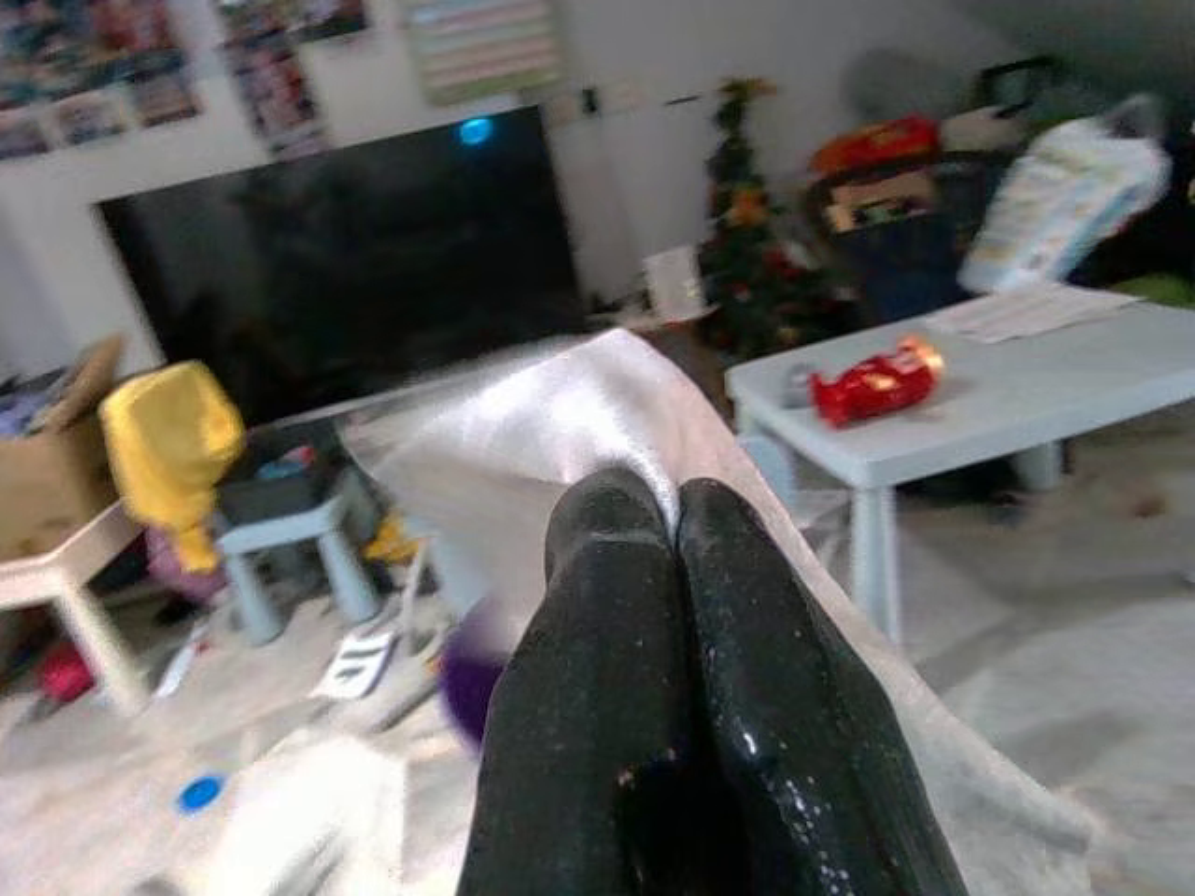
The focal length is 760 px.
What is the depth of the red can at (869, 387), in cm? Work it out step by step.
Real size ≈ 18.5 cm
Edges: (814, 408), (942, 361)
Size in pixels = √((942 - 814)² + (408 - 361)²) = 136 px
Depth = focal length × real size / size in pixels = 760 × 18.5 / 136 = 103.4 cm
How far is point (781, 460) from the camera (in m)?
0.740
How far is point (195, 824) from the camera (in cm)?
121.9
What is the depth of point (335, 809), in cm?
118.8
